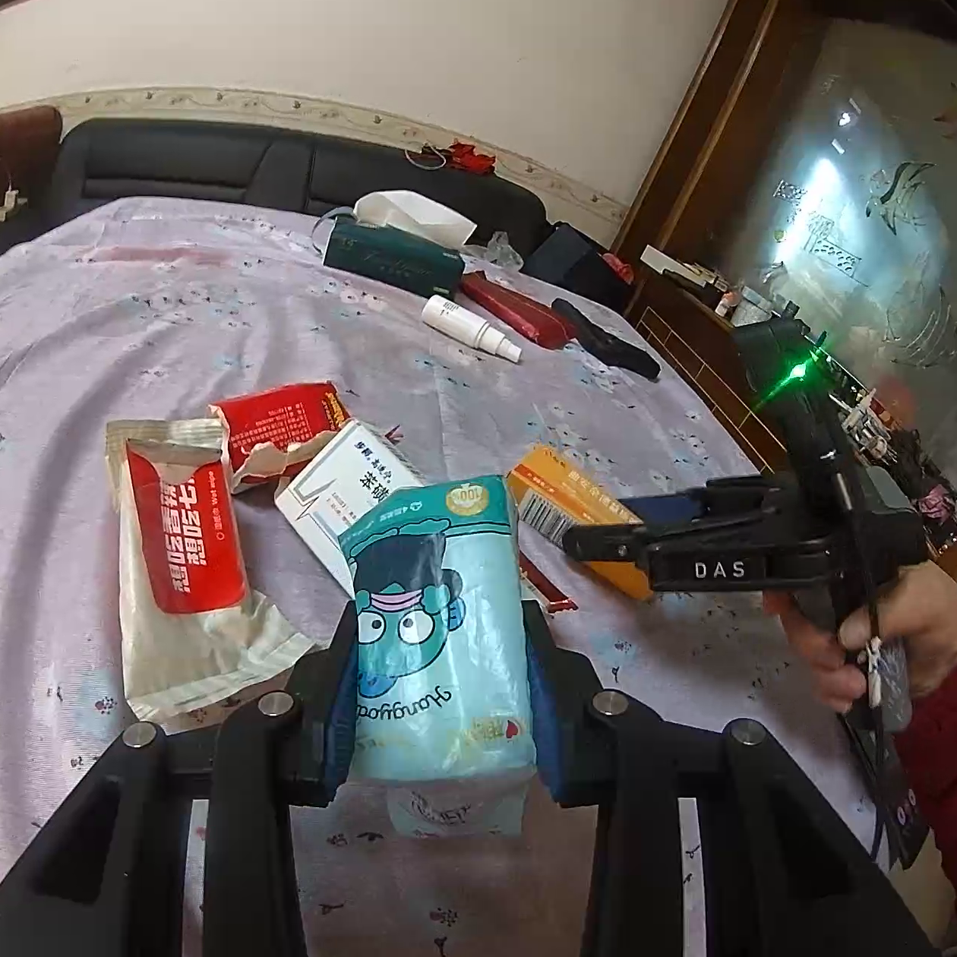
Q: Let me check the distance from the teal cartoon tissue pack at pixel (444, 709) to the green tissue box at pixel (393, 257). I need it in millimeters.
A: 445 mm
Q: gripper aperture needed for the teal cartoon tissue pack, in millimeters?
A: 37 mm
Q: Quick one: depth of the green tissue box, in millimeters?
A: 428 mm
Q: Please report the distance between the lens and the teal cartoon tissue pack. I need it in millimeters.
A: 90 mm
